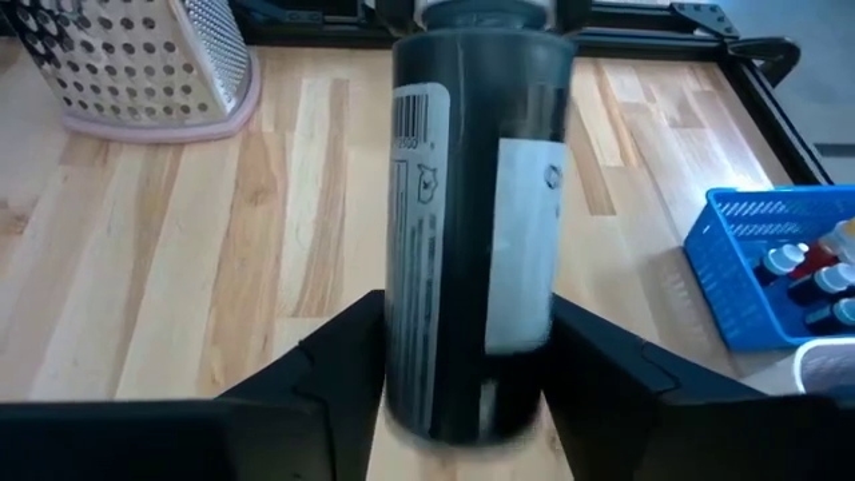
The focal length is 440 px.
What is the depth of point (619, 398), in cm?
6.6
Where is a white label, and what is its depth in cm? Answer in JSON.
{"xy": [529, 179], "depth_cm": 7.6}
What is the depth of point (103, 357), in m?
0.263
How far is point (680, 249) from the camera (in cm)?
34.5
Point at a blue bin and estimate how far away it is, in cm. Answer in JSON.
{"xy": [750, 221], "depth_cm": 32.8}
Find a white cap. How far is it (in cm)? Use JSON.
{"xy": [784, 258], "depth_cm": 30.2}
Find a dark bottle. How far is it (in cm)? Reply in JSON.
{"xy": [820, 286], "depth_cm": 30.8}
